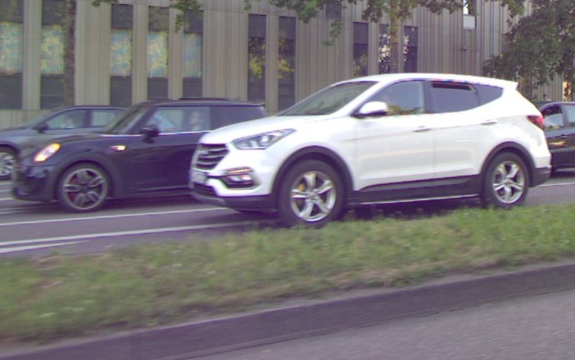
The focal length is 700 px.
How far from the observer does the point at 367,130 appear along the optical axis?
765 cm

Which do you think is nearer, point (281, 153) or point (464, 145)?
point (281, 153)

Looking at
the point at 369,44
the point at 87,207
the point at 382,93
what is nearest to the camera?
the point at 382,93

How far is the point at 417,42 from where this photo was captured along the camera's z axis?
3094cm

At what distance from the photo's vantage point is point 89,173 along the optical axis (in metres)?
9.38

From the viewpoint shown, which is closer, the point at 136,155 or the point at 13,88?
the point at 136,155

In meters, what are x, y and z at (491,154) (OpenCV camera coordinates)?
(2.52, -0.29, 8.44)

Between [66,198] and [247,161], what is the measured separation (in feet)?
10.5

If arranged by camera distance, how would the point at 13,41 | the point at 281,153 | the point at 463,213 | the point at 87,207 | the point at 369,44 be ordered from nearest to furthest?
the point at 463,213 → the point at 281,153 → the point at 87,207 → the point at 13,41 → the point at 369,44

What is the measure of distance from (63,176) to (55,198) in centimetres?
113

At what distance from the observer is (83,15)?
81.9 ft

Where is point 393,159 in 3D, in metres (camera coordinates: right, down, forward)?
(1.20, -0.22, 7.82)

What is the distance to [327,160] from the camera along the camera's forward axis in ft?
24.4

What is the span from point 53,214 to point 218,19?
19.6m

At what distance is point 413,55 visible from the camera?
30878 millimetres

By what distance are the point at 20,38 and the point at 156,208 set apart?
17820 mm

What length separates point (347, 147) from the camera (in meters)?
7.52

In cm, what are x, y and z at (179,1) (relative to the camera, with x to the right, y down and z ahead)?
(-327, -523, 2146)

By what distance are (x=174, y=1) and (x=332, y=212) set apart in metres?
15.1

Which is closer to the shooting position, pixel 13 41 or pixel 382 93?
pixel 382 93

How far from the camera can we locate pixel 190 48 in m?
26.9

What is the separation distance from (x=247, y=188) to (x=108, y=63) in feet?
65.2

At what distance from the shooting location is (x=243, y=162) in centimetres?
723
